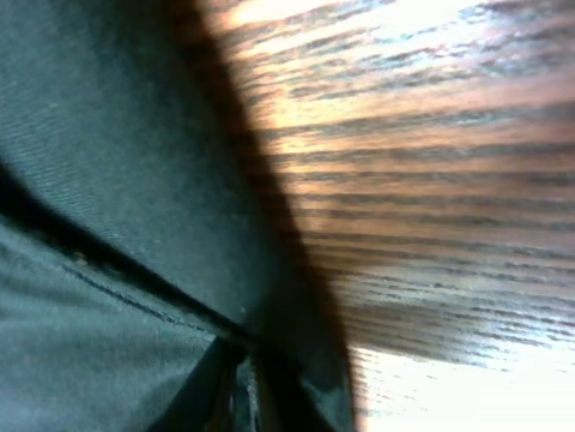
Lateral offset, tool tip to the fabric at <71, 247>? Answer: For the fabric at <71, 247>: 4.4 centimeters to the left.
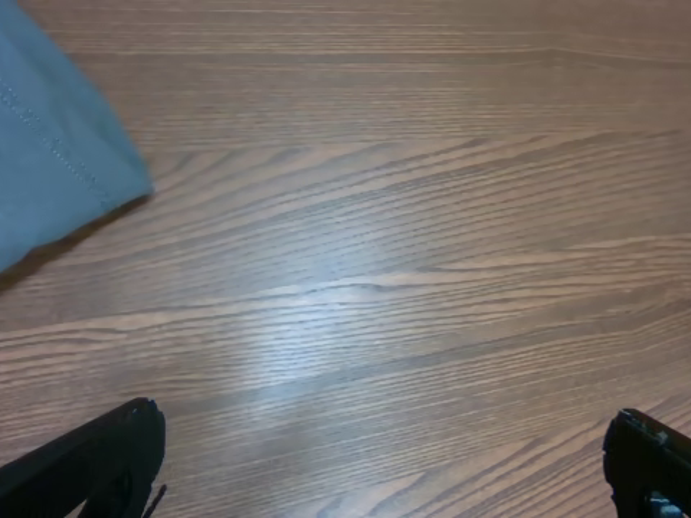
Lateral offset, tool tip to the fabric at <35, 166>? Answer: For the fabric at <35, 166>: 21.8 centimeters to the left.
